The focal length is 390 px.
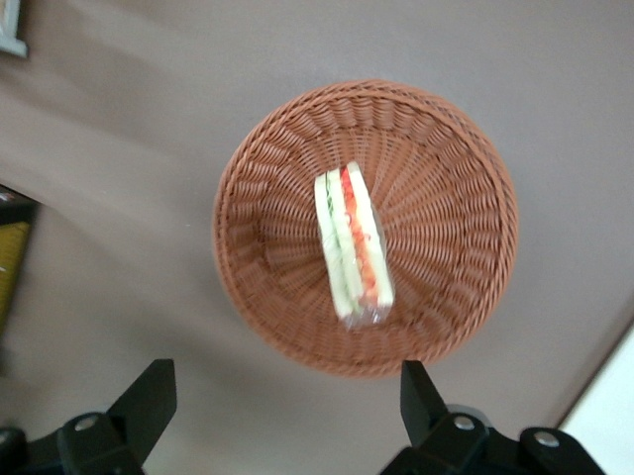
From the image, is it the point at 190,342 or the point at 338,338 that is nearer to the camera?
the point at 338,338

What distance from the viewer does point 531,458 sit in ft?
0.30

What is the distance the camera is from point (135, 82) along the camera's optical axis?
0.41 m

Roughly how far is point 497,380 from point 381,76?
0.37m

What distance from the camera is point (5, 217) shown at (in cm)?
40.6

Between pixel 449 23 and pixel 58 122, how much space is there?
430mm

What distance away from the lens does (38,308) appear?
47.7 cm

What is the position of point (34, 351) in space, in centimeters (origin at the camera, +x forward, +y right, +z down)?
(49.0, -36.6, 14.0)

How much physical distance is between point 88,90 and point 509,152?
456 mm

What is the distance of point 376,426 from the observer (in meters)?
0.47

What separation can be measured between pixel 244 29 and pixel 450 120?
0.23 m

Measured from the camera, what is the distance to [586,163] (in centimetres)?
39.2

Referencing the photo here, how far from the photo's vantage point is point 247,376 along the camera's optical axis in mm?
474

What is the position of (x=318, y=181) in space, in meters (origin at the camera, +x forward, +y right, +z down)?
(0.379, -0.001, -0.060)

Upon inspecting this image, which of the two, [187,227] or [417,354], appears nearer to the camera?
[417,354]

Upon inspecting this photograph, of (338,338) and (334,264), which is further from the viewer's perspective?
(338,338)

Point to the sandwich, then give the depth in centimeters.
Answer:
(353, 244), 32.8 centimeters

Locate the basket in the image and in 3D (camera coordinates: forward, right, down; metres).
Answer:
(447, 177), at (0.393, 0.131, -0.067)

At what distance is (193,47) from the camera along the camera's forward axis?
0.40 metres
